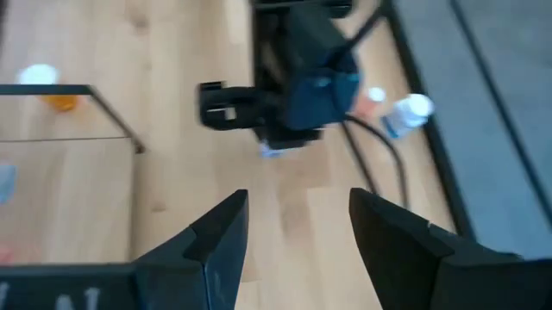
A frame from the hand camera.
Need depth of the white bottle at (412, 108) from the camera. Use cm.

43.3 centimeters

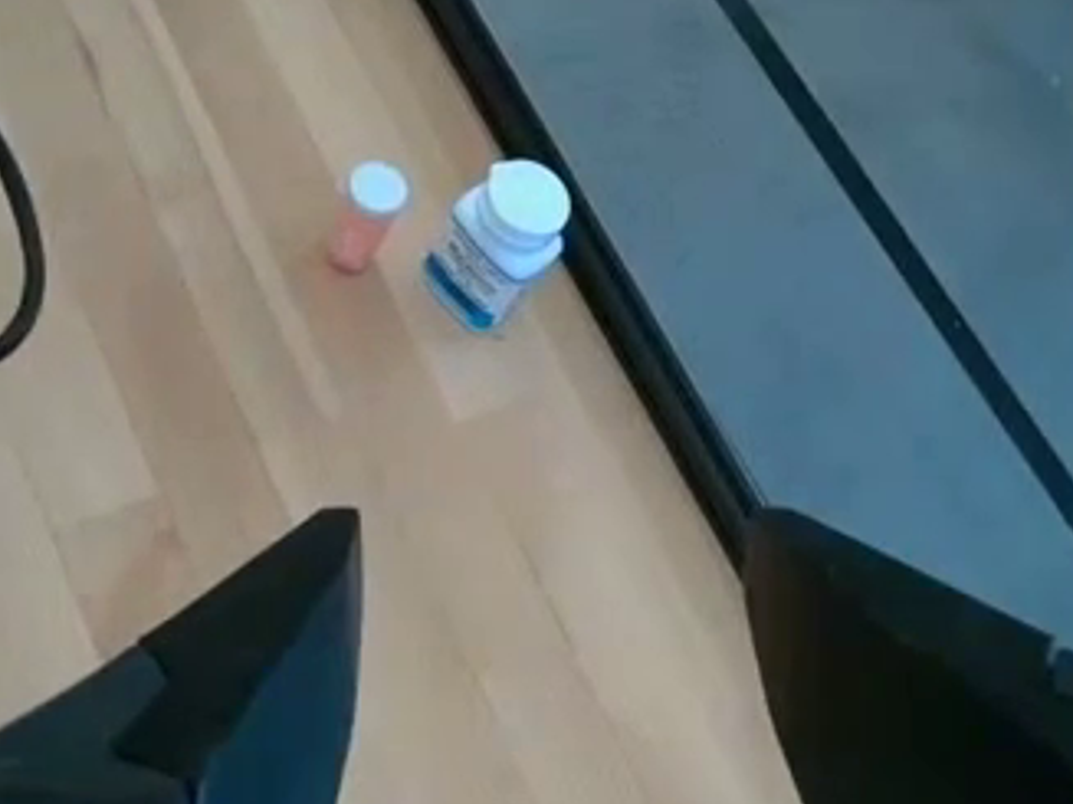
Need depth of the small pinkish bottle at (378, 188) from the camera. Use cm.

47.8 centimeters

